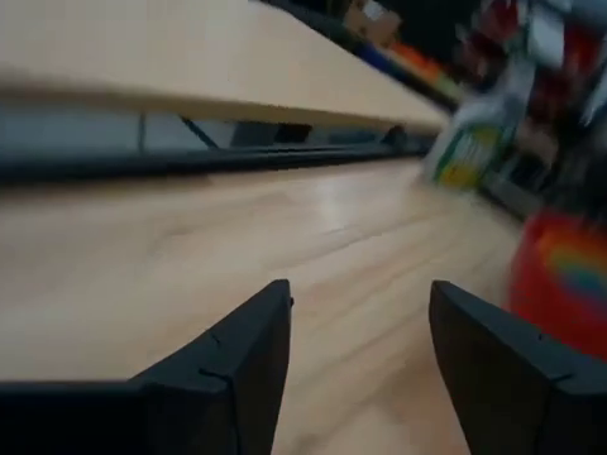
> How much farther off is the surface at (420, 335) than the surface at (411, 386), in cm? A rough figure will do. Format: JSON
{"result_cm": 5}
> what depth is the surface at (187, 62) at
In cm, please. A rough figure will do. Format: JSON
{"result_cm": 51}
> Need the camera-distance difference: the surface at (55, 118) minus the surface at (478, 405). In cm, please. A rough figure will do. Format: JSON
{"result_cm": 27}
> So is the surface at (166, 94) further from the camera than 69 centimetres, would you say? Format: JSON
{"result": false}
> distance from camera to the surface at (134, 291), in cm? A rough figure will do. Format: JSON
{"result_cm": 26}
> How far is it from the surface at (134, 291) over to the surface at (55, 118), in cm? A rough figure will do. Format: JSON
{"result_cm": 18}
